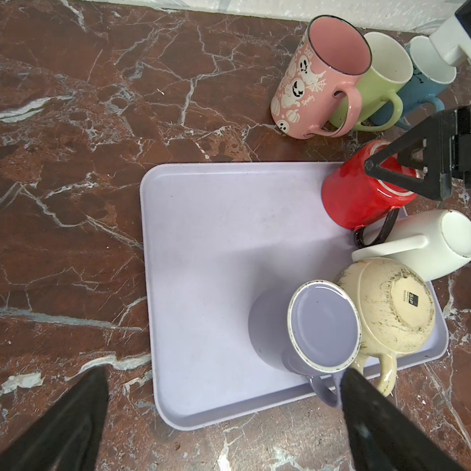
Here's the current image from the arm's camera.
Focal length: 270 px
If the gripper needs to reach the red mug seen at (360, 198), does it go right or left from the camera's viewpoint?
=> right
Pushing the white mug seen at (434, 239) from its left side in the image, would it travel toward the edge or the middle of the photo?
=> the edge
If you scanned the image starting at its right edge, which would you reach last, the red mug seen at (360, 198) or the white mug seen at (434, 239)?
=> the red mug
